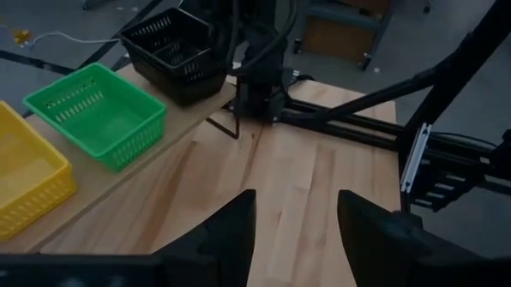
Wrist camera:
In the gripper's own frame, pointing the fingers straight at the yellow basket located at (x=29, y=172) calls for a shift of 34.3 cm to the left and 9.0 cm down.
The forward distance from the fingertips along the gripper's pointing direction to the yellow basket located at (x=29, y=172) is 24.2 cm.
